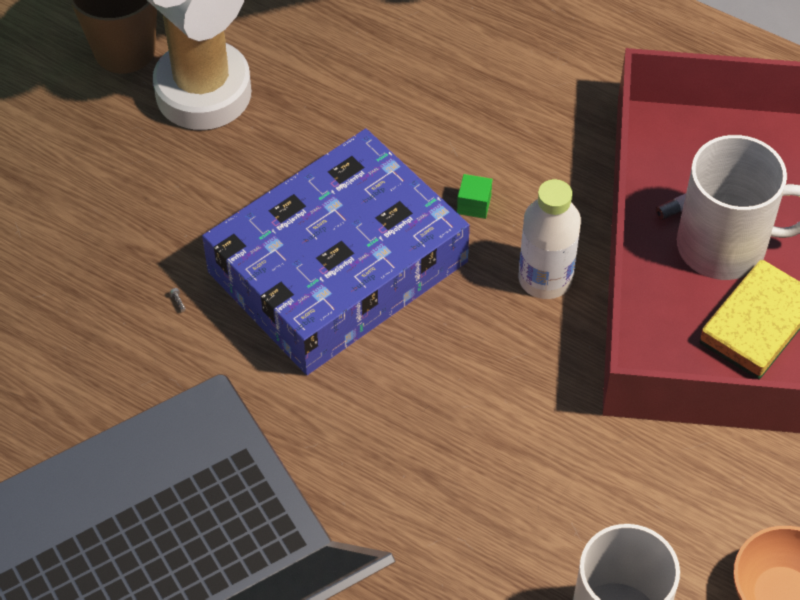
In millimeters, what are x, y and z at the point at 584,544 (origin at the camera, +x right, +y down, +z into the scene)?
(161, 213, 1581)

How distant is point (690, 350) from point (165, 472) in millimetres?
497

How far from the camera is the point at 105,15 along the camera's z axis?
6.207 feet

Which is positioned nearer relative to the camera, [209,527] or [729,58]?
[209,527]

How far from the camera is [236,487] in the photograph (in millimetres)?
1598

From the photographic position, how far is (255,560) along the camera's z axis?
61.38 inches

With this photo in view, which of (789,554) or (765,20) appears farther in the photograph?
(765,20)

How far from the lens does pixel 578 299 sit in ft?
5.656

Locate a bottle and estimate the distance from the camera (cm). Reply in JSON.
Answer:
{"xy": [549, 242], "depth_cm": 164.7}

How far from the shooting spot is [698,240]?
5.581 ft

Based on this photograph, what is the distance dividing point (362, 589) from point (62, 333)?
38.7cm

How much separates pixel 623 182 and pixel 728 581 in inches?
15.32

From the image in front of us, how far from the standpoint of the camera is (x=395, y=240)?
5.531ft

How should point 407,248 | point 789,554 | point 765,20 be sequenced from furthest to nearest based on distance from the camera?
point 765,20 → point 407,248 → point 789,554

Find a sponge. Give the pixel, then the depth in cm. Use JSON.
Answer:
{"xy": [756, 320], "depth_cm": 167.7}

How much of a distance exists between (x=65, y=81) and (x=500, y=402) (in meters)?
0.584

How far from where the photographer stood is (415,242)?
1684 millimetres

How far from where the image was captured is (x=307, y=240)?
1.686 meters

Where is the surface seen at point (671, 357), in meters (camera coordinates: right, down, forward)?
(0.252, 0.053, 1.684)
